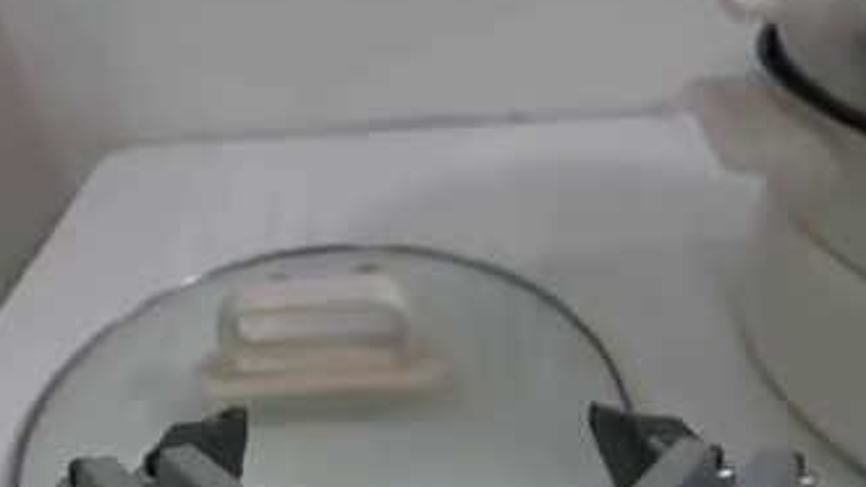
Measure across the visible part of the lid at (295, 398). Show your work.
Physical size ≈ 28.6 cm
Endpoints: (20, 446), (603, 346)
Size in the image = √((603 − 20)² + (446 − 346)²) = 592 px
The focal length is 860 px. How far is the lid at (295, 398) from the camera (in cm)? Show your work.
Depth = focal length × physical size ÷ size in the image = 860 × 28.6 ÷ 592 = 41.5 cm
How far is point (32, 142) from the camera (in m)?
0.716
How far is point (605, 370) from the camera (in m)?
0.416
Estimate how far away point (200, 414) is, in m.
0.411
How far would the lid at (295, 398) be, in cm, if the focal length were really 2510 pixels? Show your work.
Depth = focal length × physical size ÷ size in the image = 2510 × 28.6 ÷ 592 = 121.3 cm
